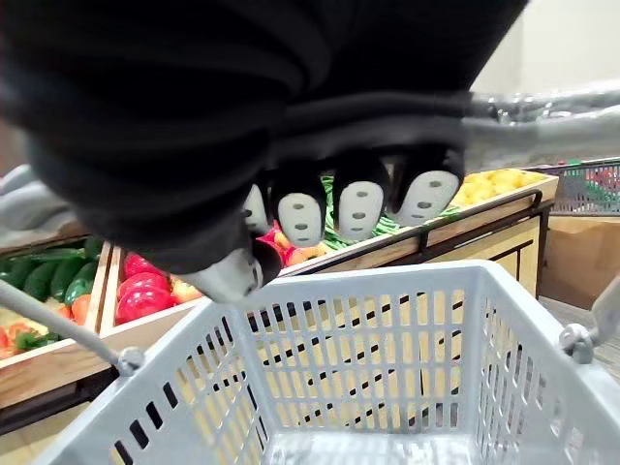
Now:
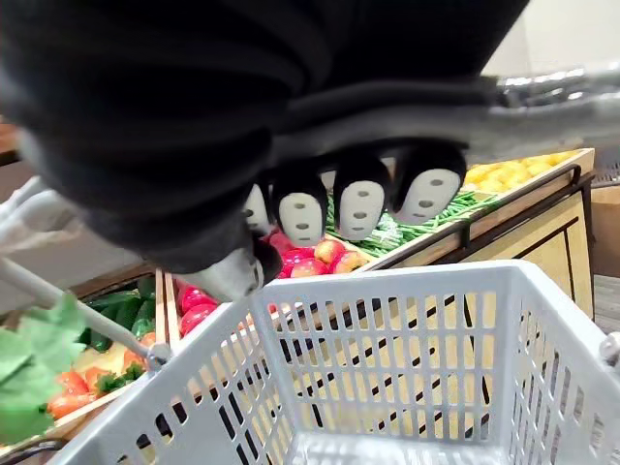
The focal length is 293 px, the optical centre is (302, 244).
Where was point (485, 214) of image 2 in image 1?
[445, 224]
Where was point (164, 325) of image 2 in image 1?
[101, 287]
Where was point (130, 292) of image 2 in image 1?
[75, 250]
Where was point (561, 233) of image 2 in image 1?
[514, 253]
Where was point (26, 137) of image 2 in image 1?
on the gripper
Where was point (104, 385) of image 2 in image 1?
[23, 342]
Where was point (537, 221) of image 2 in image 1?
[493, 238]
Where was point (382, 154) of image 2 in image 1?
on the gripper
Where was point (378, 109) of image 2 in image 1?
on the gripper
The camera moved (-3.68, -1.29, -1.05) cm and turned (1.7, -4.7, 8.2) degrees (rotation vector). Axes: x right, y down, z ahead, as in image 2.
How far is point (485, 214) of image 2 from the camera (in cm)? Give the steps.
In image 1: (445, 224)
Lens distortion: small
With the camera's turn undone = (445, 224) rotated by (-1.7, 4.7, -8.2) degrees = (472, 209)
Shift in x = 472 - 485 = -13 px
Pixels from centre = 472 - 302 = 170 px
Depth = (focal length * move right - pixels from centre * move ahead) / shift = (293 * (-3.68) - 170 * (-1.05)) / (-13) = (-1078.24 - (-178.5)) / (-13) = -899.74 / (-13) = 69.2 cm
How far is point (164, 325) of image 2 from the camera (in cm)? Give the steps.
In image 1: (101, 287)
Lens distortion: small
With the camera's turn undone = (101, 287) rotated by (-1.7, 4.7, -8.2) degrees = (142, 319)
Shift in x = 142 - 164 = -22 px
Pixels from centre = 142 - 302 = -160 px
Depth = (focal length * move right - pixels from centre * move ahead) / shift = (293 * (-3.68) - (-160) * (-1.05)) / (-22) = (-1078.24 - 168) / (-22) = -1246.24 / (-22) = 56.6 cm
